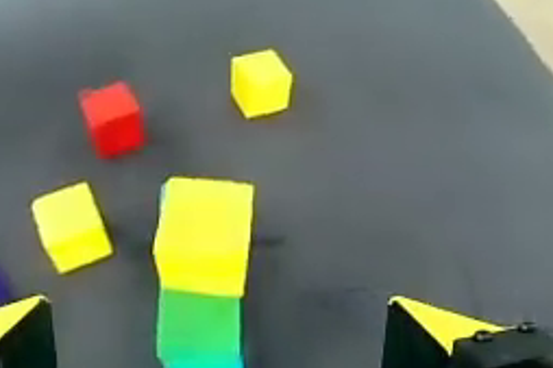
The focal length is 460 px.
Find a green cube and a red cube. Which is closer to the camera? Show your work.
Green cube: at (201, 327), depth ≈ 15.5 cm
Red cube: at (114, 114), depth ≈ 26.8 cm
Depths: 15.5 < 26.8
Closer to the camera: green cube
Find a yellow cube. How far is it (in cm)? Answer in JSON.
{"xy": [70, 225], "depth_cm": 21.5}
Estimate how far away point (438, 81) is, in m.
0.345
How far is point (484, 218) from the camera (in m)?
0.257
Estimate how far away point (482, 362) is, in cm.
6.2
